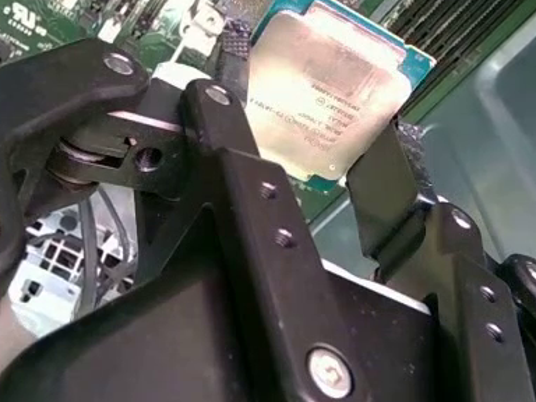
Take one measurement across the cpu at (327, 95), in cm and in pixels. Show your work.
Real span ~ 4.1 cm
Edge pixels: (252, 51), (382, 128)
Span in pixels = sqrt((382 - 252)**2 + (128 - 51)**2) = 151 px
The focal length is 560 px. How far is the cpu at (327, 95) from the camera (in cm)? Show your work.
Distance from the camera = focal length * real span / span in pixels = 560 * 4.1 / 151 = 15.2 cm
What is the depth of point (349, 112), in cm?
14.8
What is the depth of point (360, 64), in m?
0.142
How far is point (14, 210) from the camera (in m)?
0.068
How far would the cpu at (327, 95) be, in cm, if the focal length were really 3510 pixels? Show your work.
Distance from the camera = focal length * real span / span in pixels = 3510 * 4.1 / 151 = 95.3 cm
